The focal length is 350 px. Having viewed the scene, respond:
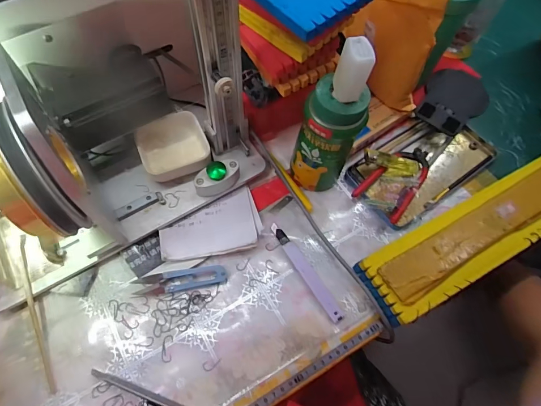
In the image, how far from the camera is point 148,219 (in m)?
0.416

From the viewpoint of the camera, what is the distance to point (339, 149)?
383 mm

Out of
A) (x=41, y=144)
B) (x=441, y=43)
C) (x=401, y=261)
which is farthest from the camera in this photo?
(x=441, y=43)

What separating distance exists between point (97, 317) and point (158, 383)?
0.320 ft

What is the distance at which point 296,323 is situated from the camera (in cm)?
39.0

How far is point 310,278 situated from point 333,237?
0.064 m

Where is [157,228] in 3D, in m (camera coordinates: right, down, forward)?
(-0.134, 0.030, 0.415)

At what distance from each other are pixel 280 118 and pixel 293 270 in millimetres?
208

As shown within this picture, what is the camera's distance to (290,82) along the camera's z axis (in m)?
0.383

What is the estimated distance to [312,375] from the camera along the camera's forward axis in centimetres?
37.0

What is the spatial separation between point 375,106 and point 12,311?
1.689 ft

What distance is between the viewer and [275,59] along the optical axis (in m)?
0.361

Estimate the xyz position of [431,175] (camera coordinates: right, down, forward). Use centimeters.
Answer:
(21.6, -3.7, 48.1)

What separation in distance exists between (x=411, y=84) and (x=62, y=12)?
1.296ft

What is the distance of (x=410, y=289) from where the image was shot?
38.2 centimetres

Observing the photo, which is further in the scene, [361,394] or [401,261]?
[361,394]

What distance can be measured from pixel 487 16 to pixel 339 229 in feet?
1.235

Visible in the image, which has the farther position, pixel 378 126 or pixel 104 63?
pixel 378 126

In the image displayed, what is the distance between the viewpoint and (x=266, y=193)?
0.459 m

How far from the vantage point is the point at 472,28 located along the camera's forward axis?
1.718 ft

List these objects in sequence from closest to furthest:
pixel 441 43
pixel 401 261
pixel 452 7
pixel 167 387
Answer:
1. pixel 167 387
2. pixel 401 261
3. pixel 452 7
4. pixel 441 43

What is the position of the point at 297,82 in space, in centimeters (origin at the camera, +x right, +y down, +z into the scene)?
(2.9, -13.0, 38.4)

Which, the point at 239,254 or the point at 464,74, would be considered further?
the point at 464,74
